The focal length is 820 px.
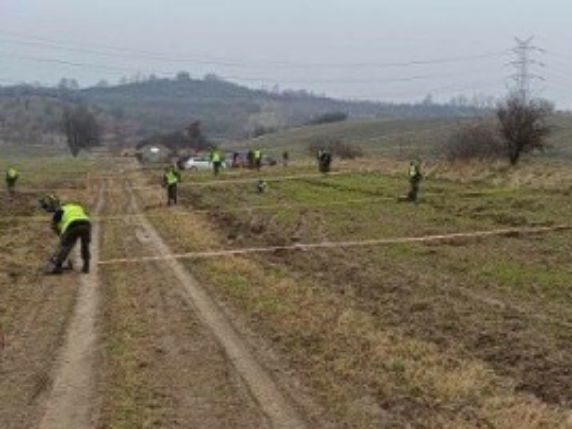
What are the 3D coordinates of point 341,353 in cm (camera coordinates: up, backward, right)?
(-164, -953, 65)

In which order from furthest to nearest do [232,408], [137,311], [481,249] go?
[481,249] → [137,311] → [232,408]

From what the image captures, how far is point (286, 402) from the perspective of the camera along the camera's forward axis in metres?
7.80

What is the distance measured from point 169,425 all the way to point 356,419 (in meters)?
1.66

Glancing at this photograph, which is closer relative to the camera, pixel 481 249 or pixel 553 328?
pixel 553 328

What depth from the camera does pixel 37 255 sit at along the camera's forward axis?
62.4 ft

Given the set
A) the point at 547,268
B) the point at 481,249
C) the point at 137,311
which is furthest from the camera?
the point at 481,249

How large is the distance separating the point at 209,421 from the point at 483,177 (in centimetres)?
3514

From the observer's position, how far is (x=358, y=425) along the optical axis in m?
7.10

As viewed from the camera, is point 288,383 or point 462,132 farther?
point 462,132

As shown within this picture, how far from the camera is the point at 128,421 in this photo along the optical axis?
729cm

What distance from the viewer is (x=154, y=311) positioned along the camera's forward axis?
1224cm

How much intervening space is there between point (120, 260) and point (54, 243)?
14.9 ft

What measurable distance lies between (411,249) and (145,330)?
28.1 feet

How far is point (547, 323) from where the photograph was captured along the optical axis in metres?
10.6

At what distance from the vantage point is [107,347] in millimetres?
10109

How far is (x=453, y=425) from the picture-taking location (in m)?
6.88

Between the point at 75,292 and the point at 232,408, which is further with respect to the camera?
the point at 75,292

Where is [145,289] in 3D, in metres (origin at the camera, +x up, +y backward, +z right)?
(-1.31, -14.08, -2.39)

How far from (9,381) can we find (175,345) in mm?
2065

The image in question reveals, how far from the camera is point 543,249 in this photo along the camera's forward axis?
17.1 meters

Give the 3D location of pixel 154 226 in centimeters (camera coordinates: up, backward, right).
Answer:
(-40, -2579, -410)

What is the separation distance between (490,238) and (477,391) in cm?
1194
